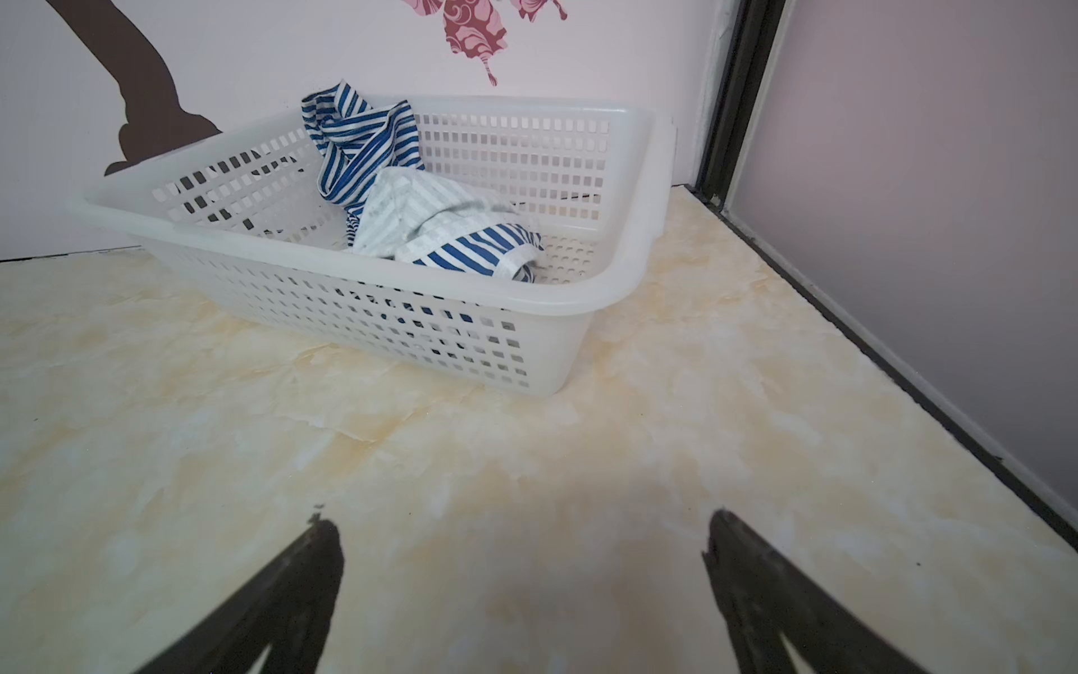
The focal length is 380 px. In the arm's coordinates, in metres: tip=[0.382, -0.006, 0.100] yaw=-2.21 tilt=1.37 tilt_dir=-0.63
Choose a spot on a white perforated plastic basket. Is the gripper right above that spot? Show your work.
White perforated plastic basket: at (222, 206)
Where the gripper would land: (534, 644)
Offset right in the picture: about -0.241 m
Offset up in the picture: about 0.252 m
Picture right, in the arm's axes = (cos(yaw), sin(yaw)) = (cos(-2.21), sin(-2.21)) = (-0.597, -0.803)
Picture up, in the arm's axes = (-sin(yaw), cos(yaw)) = (0.803, -0.597)
Move = offset right * picture right + offset up * picture up = -0.241 * (-0.597, -0.803) + 0.252 * (0.803, -0.597) = (0.346, 0.043) m
New position = tip + move = (0.382, -0.006) + (0.346, 0.043) = (0.728, 0.037) m
Distance to move = sqrt(0.346^2 + 0.043^2) = 0.349 m
Lined up (within 0.02 m)? 0.349 >= 0.02, so no
